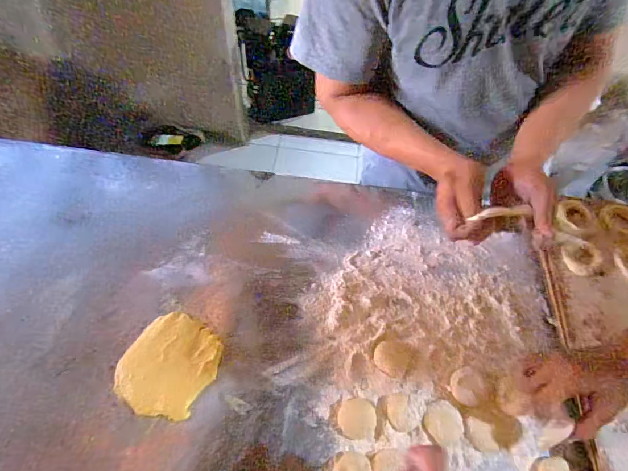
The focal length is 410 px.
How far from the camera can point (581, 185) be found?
1.611 m

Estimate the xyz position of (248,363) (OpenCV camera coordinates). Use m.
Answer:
(-0.081, 0.162, 0.521)

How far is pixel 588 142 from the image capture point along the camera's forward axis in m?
1.606

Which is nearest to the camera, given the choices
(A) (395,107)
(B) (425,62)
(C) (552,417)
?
(C) (552,417)

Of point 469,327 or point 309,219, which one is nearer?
point 469,327

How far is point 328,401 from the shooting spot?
500mm

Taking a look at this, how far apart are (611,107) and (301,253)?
1599mm

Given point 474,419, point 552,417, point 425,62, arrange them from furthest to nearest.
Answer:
point 425,62, point 474,419, point 552,417

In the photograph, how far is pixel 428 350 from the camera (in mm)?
535

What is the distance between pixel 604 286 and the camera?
57.2cm

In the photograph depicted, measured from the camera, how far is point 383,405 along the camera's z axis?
0.490 m

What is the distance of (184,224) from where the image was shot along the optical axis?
0.668 metres

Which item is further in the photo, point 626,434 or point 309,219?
point 309,219

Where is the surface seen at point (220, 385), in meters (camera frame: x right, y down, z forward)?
(-0.112, 0.183, 0.506)

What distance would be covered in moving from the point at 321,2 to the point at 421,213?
1.133 feet

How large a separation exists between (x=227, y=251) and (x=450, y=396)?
0.374 metres

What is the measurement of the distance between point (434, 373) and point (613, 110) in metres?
1.590

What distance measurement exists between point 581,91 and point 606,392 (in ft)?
1.543

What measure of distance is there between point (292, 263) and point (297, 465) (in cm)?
26.5

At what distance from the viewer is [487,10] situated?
0.495 meters

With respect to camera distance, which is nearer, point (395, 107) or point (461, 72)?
point (461, 72)

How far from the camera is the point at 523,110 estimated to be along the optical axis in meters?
0.619

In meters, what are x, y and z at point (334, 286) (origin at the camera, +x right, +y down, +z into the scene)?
(0.031, 0.074, 0.585)
